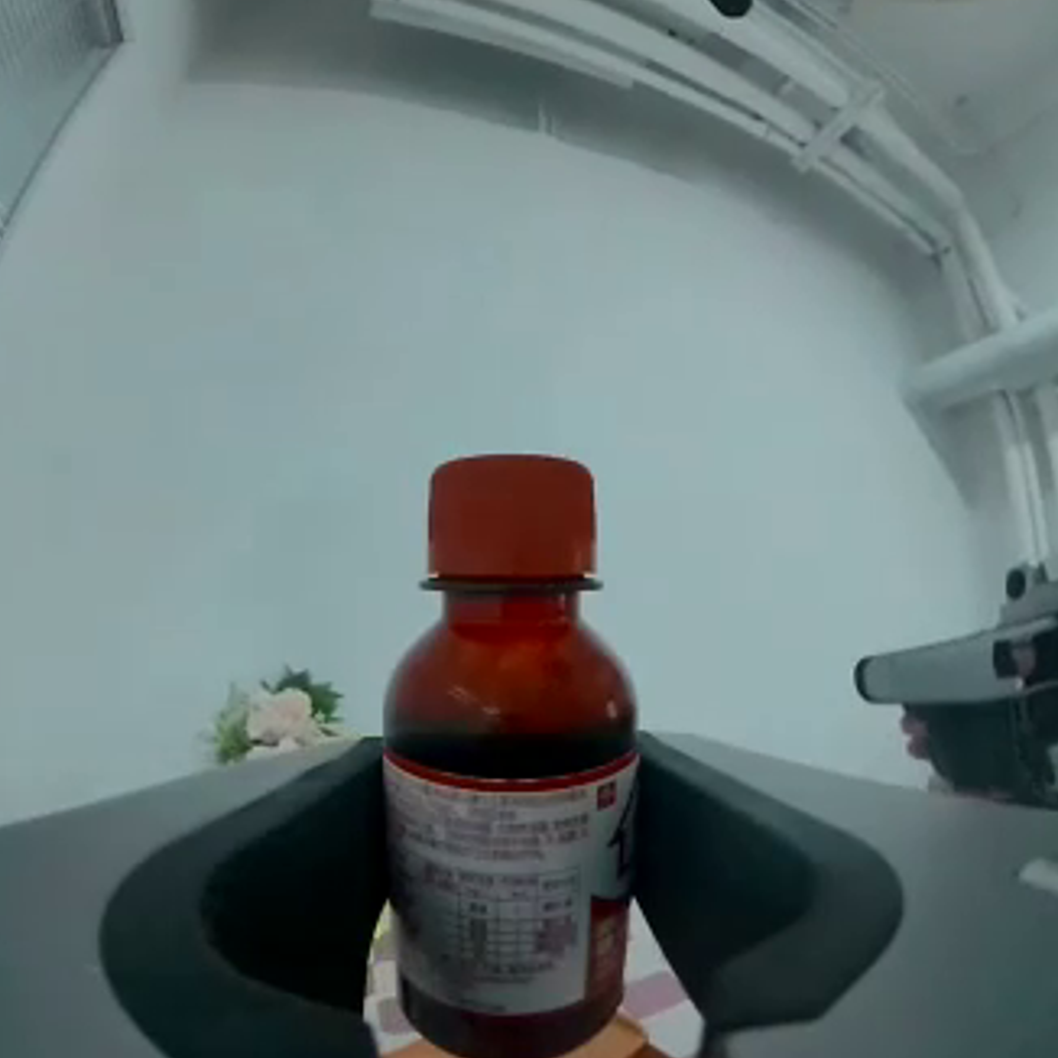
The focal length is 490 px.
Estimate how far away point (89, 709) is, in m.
0.63
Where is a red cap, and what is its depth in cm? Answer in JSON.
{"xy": [507, 517], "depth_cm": 9.6}
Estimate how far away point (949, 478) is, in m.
1.76
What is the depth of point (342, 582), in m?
0.86
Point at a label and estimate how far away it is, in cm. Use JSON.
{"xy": [501, 874], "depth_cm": 7.9}
